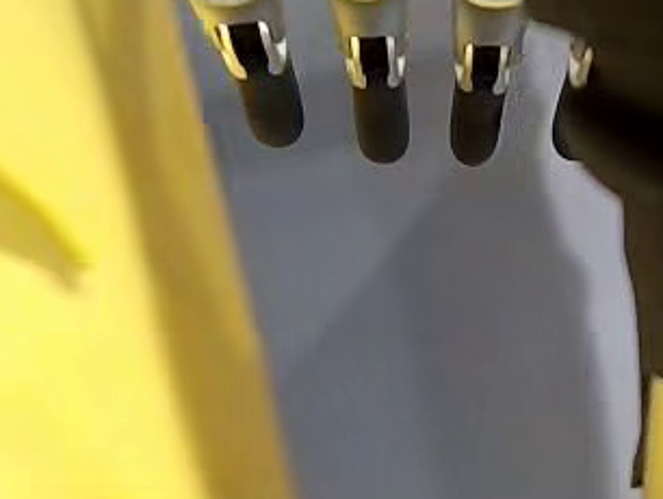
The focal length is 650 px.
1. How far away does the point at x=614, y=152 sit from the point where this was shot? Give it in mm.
roughly 58 millimetres
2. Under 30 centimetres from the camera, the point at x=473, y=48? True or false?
true
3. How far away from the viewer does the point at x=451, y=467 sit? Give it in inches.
roughly 25.5 inches
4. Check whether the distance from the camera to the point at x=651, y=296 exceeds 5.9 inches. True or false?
false
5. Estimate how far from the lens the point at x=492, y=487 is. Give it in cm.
roughly 64.1 centimetres
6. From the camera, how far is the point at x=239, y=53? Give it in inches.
roughly 6.1 inches
